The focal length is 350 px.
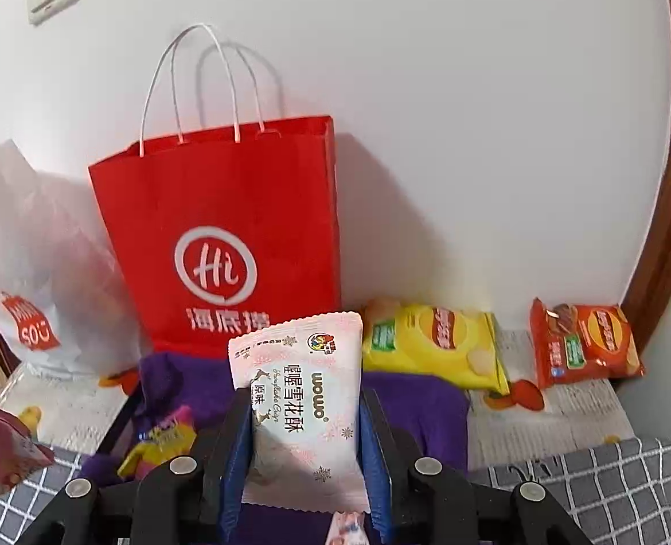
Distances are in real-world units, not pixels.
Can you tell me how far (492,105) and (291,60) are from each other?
0.209 m

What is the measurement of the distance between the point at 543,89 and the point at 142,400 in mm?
554

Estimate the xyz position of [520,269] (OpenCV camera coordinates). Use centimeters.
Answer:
(24.1, -0.8, 41.6)

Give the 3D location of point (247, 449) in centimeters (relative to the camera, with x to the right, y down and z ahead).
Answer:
(-2.5, 5.1, 9.2)

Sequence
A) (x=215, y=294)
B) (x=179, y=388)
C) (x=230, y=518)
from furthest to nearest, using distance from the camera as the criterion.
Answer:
(x=179, y=388), (x=215, y=294), (x=230, y=518)

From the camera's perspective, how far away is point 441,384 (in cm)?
33.9

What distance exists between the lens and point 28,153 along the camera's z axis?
336 millimetres

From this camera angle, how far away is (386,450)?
0.082 meters

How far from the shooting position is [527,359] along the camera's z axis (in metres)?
0.412

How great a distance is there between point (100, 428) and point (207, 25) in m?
0.457

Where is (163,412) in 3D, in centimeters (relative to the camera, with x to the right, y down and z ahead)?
(-19.0, 15.3, 33.6)

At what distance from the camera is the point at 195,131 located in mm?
341

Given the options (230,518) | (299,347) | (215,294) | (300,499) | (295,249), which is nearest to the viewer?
(230,518)

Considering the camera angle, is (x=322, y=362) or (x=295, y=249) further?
(x=295, y=249)

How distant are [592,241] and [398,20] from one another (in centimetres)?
36.0

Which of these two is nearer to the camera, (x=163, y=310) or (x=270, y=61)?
(x=270, y=61)

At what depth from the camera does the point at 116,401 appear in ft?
1.148

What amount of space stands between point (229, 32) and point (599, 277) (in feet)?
1.820

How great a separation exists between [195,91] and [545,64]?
37.1 cm

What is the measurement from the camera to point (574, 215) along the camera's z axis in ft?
1.215

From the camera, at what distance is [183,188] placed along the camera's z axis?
273 mm

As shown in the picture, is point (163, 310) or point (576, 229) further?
point (576, 229)

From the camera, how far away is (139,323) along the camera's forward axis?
1.294 ft
